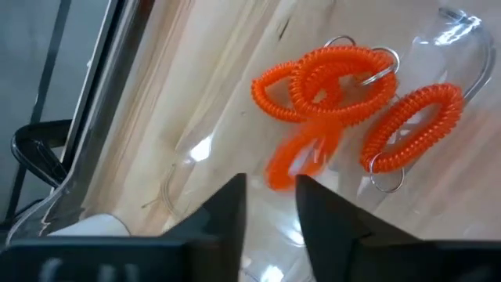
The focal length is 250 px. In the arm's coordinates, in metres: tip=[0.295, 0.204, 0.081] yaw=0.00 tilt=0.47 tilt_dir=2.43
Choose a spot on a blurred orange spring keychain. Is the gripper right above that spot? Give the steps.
Blurred orange spring keychain: at (301, 157)
Where the gripper would land: (302, 167)
Error right in the image ≈ 0.000 m
Error up in the image ≈ 0.008 m
Image right, in the arm's axes = (cos(yaw), sin(yaw)) = (cos(0.00), sin(0.00)) = (1.000, 0.000)
Image up, in the arm's axes = (-sin(yaw), cos(yaw)) = (0.000, 1.000)
Move = error right · image right + error up · image up = 0.000 · (1.000, 0.000) + 0.008 · (0.000, 1.000) = (0.000, 0.008) m
New position = tip + move = (0.295, 0.204) + (0.000, 0.008) = (0.295, 0.212) m
Distance to move = √(0.000² + 0.008²) = 0.008 m
Lined up (within 0.02 m)? 0.008 < 0.02, so yes
